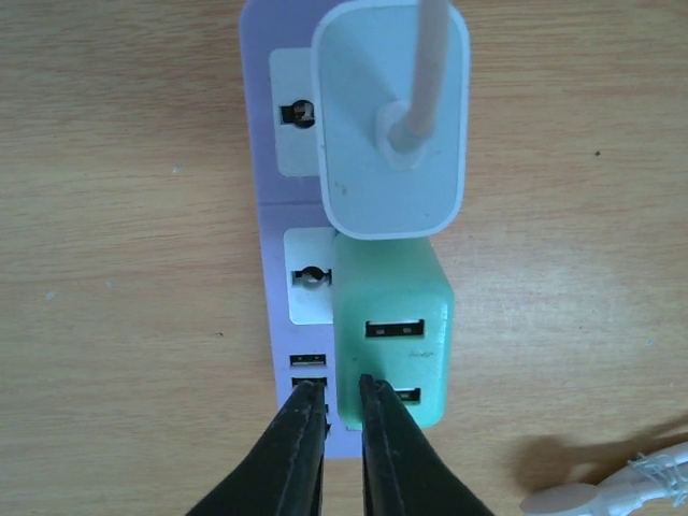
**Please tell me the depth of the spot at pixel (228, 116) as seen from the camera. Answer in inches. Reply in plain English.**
5.7 in from the camera.

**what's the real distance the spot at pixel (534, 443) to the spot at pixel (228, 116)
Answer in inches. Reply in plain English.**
Best guess: 7.9 in.

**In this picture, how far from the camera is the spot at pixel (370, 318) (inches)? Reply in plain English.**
The depth is 3.4 in.

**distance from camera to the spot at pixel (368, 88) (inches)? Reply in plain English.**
Looks like 2.9 in.

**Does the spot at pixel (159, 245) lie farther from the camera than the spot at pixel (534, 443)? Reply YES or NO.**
NO

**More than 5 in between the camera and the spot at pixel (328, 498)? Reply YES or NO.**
YES

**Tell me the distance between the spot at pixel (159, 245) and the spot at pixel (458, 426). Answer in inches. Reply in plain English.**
It comes to 6.1 in.

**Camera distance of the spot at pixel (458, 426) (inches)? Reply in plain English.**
7.8 in from the camera.

